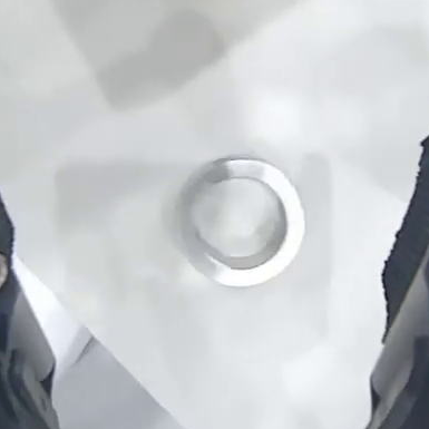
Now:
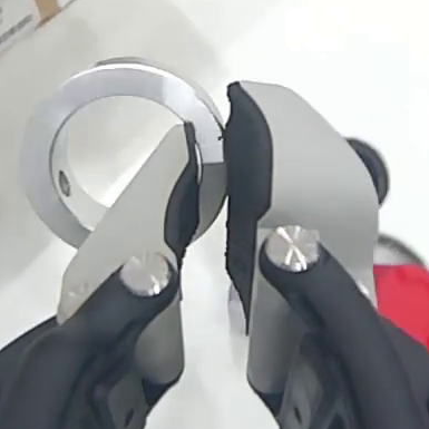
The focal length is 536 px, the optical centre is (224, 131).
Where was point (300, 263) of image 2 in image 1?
moved
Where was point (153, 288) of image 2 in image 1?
moved
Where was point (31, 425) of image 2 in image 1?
on the gripper
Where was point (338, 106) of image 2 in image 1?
out of view
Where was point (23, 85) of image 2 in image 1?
out of view
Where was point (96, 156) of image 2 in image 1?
out of view
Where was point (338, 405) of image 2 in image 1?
on the gripper
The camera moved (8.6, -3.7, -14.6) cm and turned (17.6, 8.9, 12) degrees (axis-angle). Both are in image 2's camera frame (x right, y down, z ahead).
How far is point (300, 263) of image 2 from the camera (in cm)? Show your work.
Same point in image 1: it moved, so can't triangulate
Depth by eye: about 8.2 cm
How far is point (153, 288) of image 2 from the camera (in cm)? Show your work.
Same point in image 1: it moved, so can't triangulate
Depth by eye: about 8.3 cm
